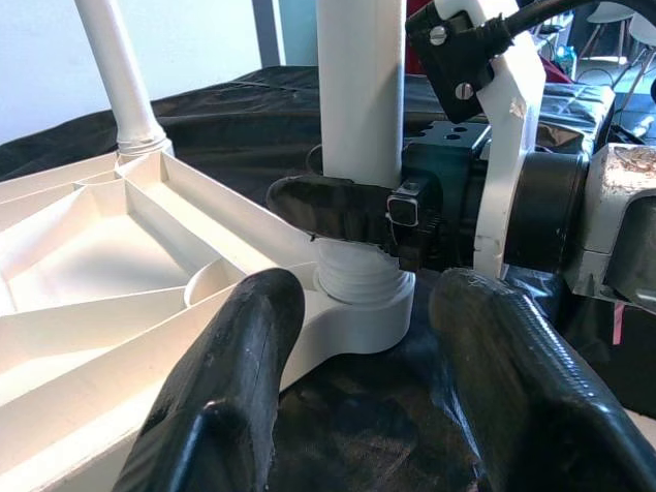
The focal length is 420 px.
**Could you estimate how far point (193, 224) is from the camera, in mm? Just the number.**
309

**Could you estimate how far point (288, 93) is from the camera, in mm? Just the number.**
675

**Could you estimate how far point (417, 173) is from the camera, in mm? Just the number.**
169

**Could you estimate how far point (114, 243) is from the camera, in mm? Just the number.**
296

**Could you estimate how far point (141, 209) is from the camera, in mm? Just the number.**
327

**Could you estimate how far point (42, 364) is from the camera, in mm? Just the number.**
194

